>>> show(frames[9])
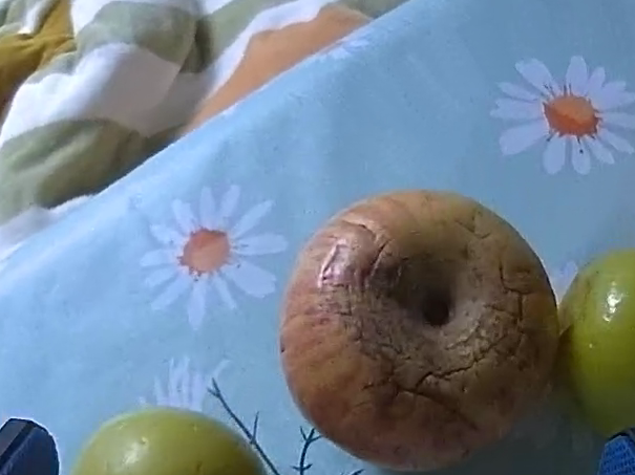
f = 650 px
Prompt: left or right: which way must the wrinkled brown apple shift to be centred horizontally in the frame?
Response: left

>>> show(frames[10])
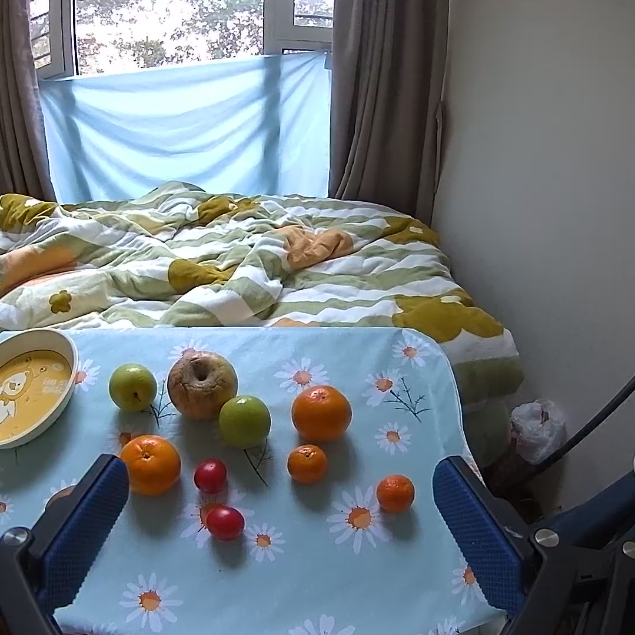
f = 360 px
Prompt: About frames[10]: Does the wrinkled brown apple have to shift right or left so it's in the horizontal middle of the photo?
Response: right

